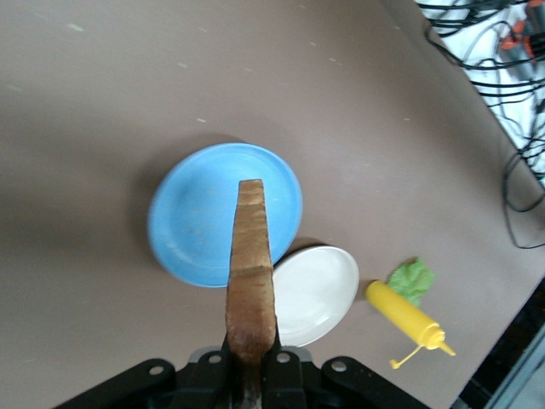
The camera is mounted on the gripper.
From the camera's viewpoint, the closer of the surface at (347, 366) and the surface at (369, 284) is the surface at (347, 366).
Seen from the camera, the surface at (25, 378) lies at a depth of 40.1 cm.
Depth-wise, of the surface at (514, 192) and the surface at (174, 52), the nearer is the surface at (174, 52).
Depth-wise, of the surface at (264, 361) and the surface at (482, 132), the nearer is the surface at (264, 361).
